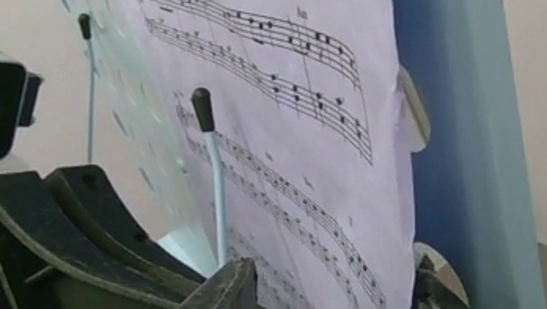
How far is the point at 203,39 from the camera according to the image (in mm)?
199

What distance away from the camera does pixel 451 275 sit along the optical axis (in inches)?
5.14

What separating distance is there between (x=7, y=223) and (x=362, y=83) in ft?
0.53

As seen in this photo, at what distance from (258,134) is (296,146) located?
0.03 metres

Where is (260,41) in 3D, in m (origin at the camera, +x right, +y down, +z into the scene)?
(-0.003, -0.025, 0.154)

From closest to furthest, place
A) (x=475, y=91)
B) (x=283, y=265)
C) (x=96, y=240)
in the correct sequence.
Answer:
1. (x=475, y=91)
2. (x=283, y=265)
3. (x=96, y=240)

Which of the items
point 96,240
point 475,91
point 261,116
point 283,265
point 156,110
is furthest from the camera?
point 156,110

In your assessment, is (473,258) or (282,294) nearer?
(473,258)

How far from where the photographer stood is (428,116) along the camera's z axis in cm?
11.8

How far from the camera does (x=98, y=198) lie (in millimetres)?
266

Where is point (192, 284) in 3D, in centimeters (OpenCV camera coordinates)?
(-2.6, 4.4, 22.8)

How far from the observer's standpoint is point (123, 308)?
0.23 m

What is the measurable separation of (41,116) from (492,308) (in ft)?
2.69

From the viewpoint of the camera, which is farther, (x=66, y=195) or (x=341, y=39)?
(x=66, y=195)

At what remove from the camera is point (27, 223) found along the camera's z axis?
0.24 metres

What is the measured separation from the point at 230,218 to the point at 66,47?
66.1 centimetres

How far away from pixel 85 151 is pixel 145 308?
699mm

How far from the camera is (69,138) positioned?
35.01 inches

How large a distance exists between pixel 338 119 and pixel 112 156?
0.81 m

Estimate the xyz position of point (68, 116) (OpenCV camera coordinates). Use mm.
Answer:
(-254, -46, 882)

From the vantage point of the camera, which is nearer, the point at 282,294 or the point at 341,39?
the point at 341,39

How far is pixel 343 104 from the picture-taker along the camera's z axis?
126 mm

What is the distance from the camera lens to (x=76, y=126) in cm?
88.8
